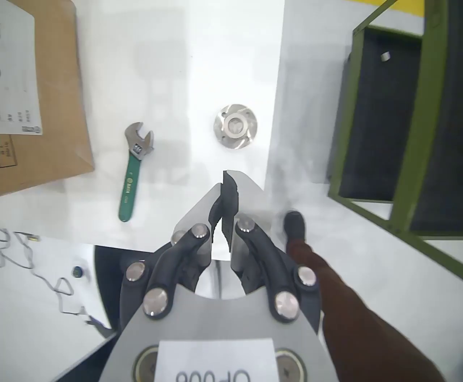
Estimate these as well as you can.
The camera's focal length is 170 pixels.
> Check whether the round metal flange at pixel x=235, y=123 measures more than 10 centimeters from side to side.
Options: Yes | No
No
